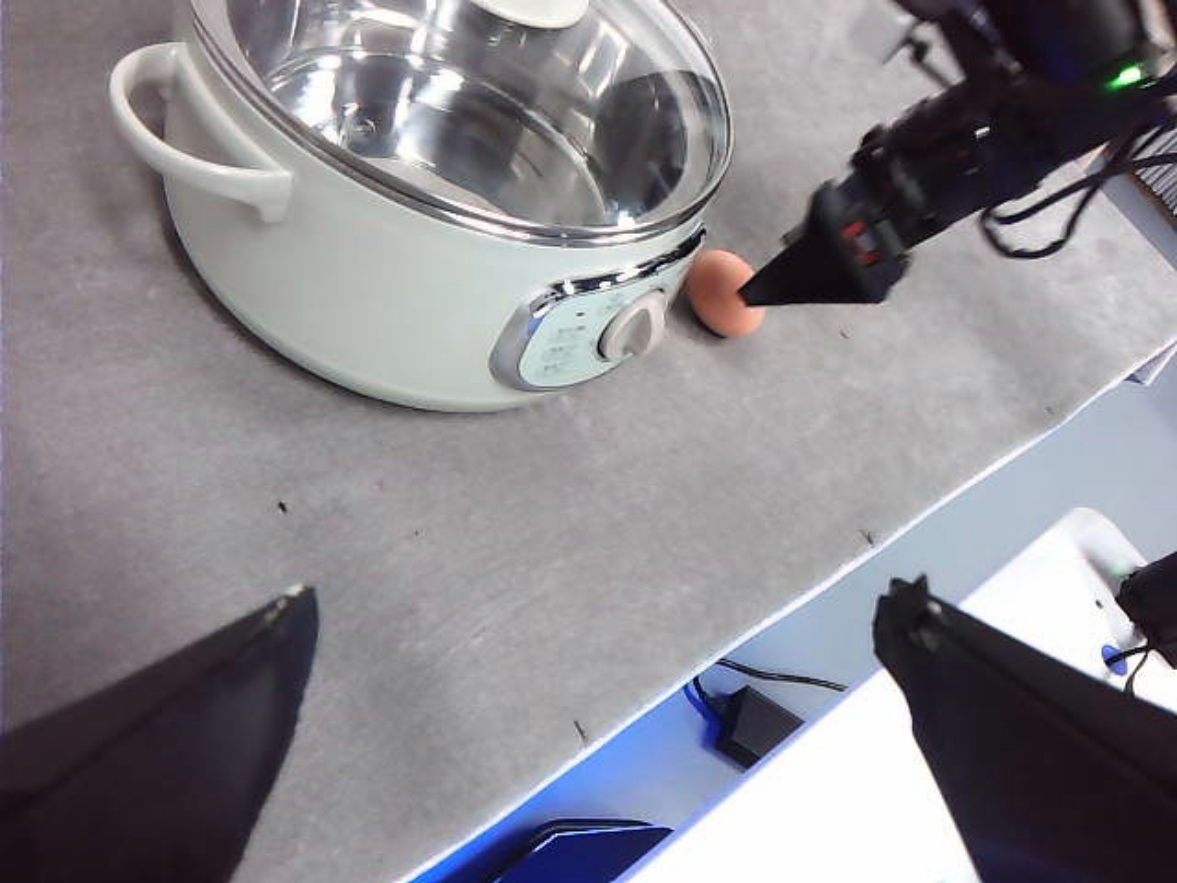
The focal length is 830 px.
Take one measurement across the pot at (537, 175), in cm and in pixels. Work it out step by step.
Physical size ≈ 22.8 cm
Edge pixels: (170, 205), (705, 205)
Apparent size = 705 - 170 = 535 px
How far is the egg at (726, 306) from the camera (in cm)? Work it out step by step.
Physical size ≈ 5.4 cm
Edge pixels: (711, 251), (735, 336)
Apparent size = sqrt((735 - 711)^2 + (336 - 251)^2) = 88 px
Depth = focal length * physical size / apparent size = 830 * 5.4 / 88 = 50.9 cm
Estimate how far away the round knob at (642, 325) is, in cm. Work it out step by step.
Physical size ≈ 3.7 cm
Edge pixels: (608, 359), (667, 301)
Apparent size = sqrt((667 - 608)^2 + (359 - 301)^2) = 83 px
Depth = focal length * physical size / apparent size = 830 * 3.7 / 83 = 37.0 cm
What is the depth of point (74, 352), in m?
0.354
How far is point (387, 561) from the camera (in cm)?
36.2
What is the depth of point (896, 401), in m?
0.566
